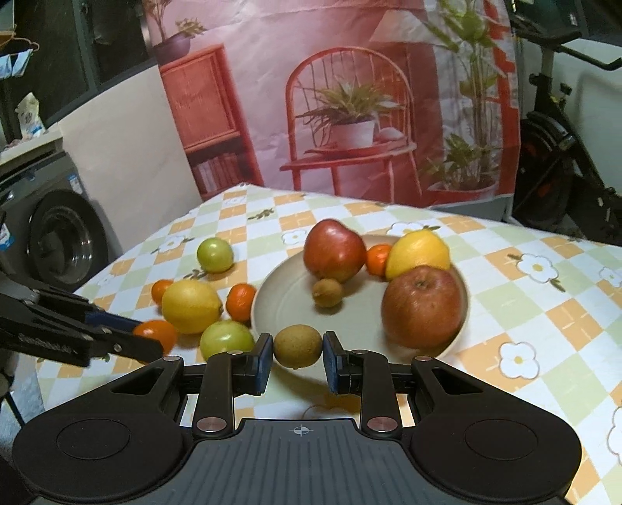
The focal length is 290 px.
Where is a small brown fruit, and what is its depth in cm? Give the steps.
Pixel: (327, 291)
Edges: (312, 293), (343, 293)
Size in the image = 343 − 312 = 31 px
Real size ≈ 2.8 cm
Distance from the camera = focal length × real size ÷ size in the image = 290 × 2.8 ÷ 31 = 26.2 cm
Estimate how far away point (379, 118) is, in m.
0.794
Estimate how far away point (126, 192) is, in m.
1.126
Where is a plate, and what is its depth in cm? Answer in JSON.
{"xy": [283, 302], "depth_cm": 29.2}
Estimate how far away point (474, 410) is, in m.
0.053
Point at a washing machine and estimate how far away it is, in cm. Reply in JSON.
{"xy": [53, 234], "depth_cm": 94.7}
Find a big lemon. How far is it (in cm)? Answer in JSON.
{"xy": [420, 248], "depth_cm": 23.7}
